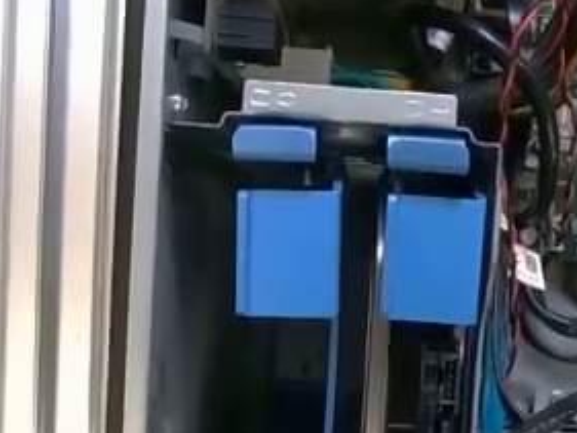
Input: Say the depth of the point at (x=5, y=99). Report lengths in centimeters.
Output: It's 33.0 centimeters away.
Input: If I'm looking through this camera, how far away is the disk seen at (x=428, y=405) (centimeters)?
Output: I'd estimate 16.4 centimeters.
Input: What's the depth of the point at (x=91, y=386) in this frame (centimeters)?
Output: Roughly 32.3 centimeters from the viewpoint.
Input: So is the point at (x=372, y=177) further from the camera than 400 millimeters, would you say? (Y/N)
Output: N
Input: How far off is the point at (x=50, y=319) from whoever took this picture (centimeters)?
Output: 32.5 centimeters from the camera.
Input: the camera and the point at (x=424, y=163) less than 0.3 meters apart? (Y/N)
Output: Y
